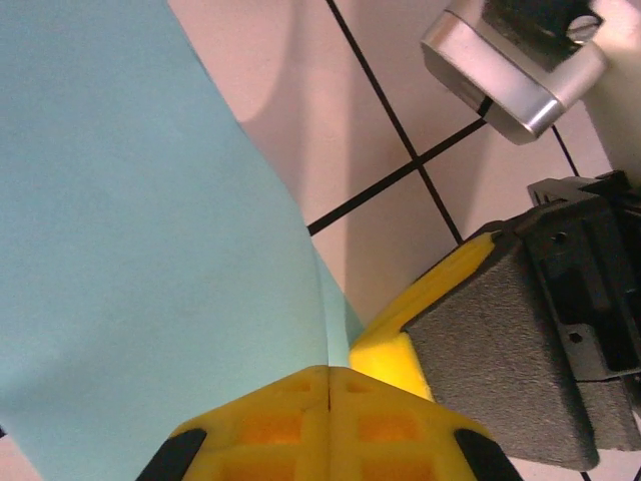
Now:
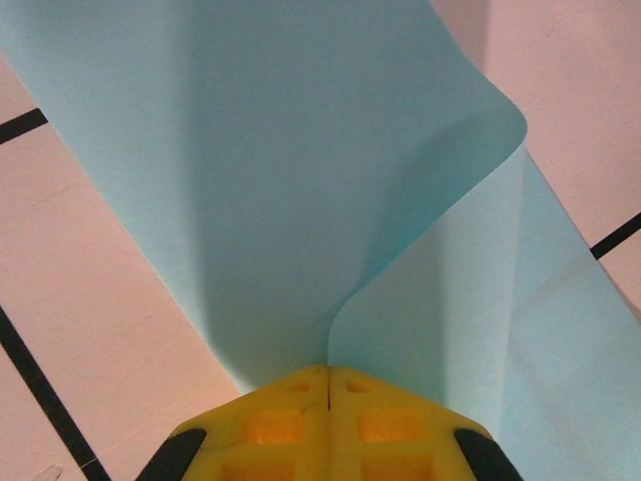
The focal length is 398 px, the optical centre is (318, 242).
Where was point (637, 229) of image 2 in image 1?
[340, 218]
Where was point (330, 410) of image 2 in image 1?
on the gripper
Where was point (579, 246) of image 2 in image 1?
[291, 228]
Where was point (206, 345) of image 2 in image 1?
out of view
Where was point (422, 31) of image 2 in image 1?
[154, 48]
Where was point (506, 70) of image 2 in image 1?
[231, 87]
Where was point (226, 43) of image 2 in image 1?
out of view
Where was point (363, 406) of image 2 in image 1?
on the gripper
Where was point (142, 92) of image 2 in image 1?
out of view
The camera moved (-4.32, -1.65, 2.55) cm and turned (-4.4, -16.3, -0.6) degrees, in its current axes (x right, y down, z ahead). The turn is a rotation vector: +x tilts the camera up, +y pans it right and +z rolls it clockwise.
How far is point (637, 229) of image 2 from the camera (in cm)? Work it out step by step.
Same point in image 1: (340, 218)
Lens distortion: small
Corrected for the turn = (340, 218) rotated by (4.4, 16.3, 0.6) degrees = (460, 185)
Parallax in x = 460 - 637 = -177 px
Pixels from centre = 460 - 318 = 142 px
Depth = (focal length · move right - pixels from centre · move ahead) / parallax = (398 · (-4.32) - 142 · 2.55) / (-177) = (-1719.36 - 362.1) / (-177) = -2081.46 / (-177) = 11.8 cm
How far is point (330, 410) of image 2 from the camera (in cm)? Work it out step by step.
Same point in image 1: it moves with the camera, so can't triangulate
Depth by eye ≈ 7.0 cm
